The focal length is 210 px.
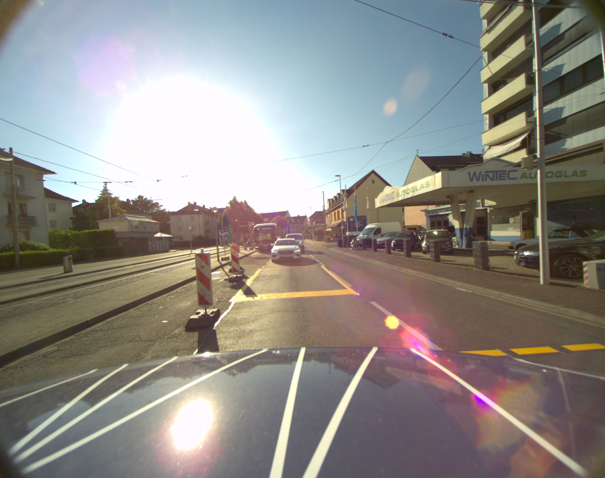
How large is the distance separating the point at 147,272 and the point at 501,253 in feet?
68.5

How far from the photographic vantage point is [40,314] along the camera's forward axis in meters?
5.69

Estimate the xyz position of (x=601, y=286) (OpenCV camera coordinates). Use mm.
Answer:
(6368, 952, 4543)

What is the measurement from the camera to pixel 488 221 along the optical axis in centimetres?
1890

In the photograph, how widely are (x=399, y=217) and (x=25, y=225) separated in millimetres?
50169

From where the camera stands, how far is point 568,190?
13.0 metres

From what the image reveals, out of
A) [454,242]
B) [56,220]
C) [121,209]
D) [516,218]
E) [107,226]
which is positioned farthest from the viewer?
[121,209]

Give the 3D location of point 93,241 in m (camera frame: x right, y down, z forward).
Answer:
(-27.24, 0.01, 27.58)

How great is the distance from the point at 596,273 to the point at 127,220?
44.1 meters

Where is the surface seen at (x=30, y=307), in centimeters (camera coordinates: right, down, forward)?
(-833, 200, 647)

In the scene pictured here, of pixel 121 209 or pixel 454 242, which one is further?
pixel 121 209

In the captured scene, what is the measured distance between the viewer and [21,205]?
21.8m

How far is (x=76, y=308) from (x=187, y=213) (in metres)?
69.0

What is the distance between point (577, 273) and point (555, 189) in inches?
496

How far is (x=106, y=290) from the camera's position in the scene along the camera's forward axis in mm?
8234

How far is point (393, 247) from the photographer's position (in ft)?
52.8

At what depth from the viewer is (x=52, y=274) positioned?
14077mm

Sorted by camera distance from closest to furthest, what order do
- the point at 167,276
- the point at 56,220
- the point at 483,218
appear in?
the point at 167,276, the point at 483,218, the point at 56,220

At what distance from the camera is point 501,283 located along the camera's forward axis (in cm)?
618

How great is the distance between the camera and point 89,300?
22.8 feet

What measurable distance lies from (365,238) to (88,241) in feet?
114

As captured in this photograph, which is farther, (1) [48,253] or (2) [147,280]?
(1) [48,253]

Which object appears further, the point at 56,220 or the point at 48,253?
the point at 56,220
